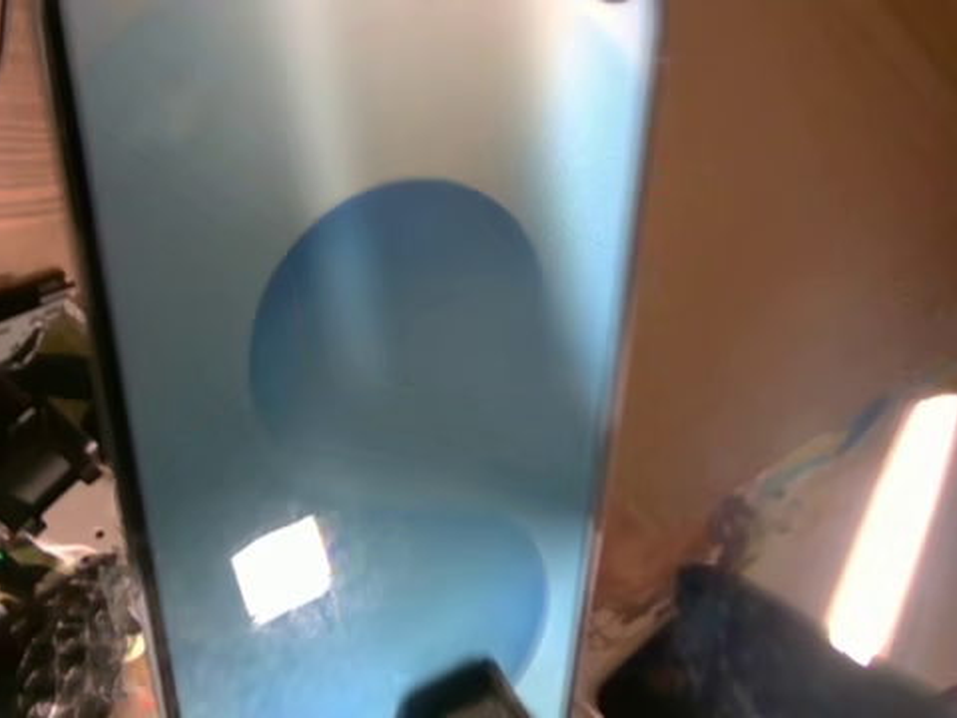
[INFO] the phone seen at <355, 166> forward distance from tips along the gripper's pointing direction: 9 millimeters
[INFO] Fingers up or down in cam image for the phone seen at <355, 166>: up
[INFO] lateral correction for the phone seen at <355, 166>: left by 6 millimeters
